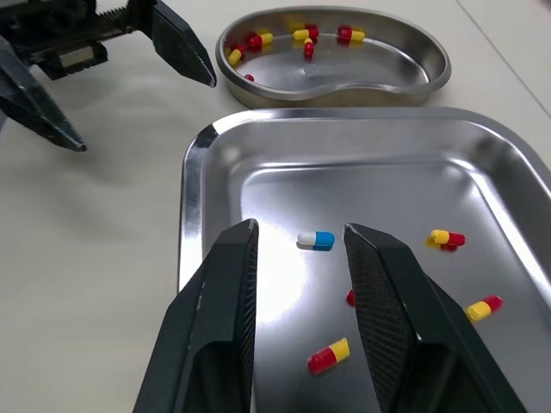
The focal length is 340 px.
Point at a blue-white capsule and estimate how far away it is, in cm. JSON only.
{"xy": [320, 240], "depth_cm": 18.4}
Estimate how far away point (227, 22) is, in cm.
29.9
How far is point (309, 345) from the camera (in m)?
0.154
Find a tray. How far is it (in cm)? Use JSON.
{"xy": [399, 64], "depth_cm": 28.6}
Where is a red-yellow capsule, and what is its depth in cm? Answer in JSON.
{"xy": [483, 309], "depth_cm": 16.4}
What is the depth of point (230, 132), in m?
0.198
